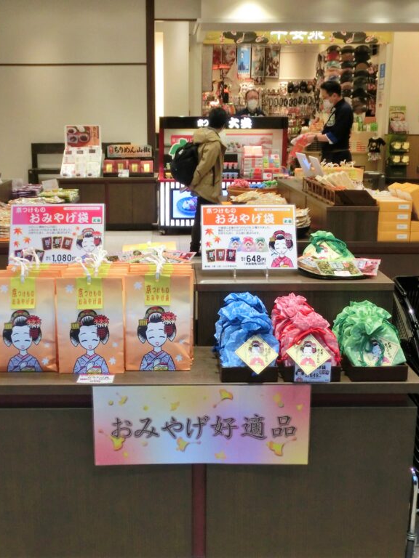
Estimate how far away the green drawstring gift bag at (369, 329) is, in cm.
174.3
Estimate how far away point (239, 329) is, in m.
1.683
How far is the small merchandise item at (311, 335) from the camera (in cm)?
175.6
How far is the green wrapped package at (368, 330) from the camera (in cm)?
174.3
